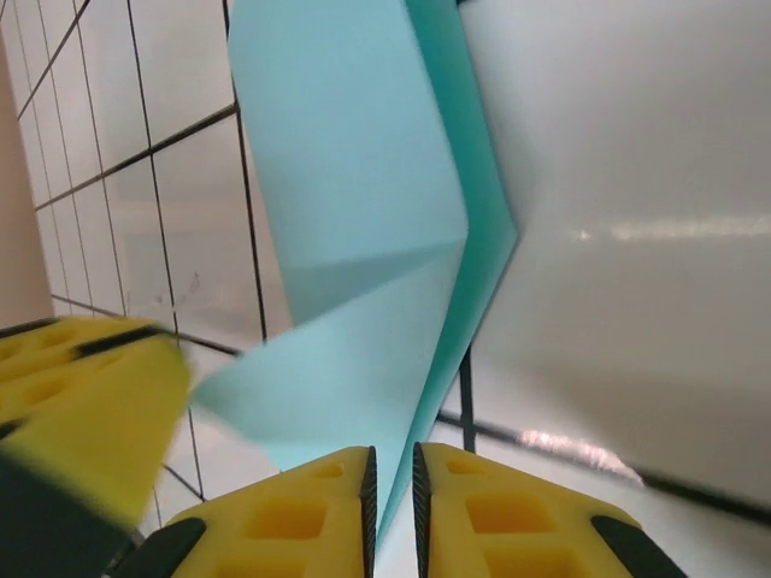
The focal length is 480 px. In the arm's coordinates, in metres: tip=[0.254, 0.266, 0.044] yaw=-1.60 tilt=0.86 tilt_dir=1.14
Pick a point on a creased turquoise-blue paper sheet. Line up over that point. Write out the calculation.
Creased turquoise-blue paper sheet: at (392, 228)
Where the gripper would land: (494, 419)
Error right in the image ≈ -0.031 m
Error up in the image ≈ 0.046 m
Image right, in the arm's axes = (cos(yaw), sin(yaw)) = (cos(-1.60), sin(-1.60)) = (-0.029, -1.000)
Image up, in the arm's axes = (-sin(yaw), cos(yaw)) = (1.000, -0.029)
Move = error right * image right + error up * image up = -0.031 * (-0.029, -1.000) + 0.046 * (1.000, -0.029) = (0.047, 0.030) m
Target = tip + move = (0.254, 0.266) + (0.047, 0.030) = (0.301, 0.296) m
Distance to move = sqrt(0.047^2 + 0.030^2) = 0.056 m
Already lined up (within 0.02 m)? 0.056 >= 0.02, so no
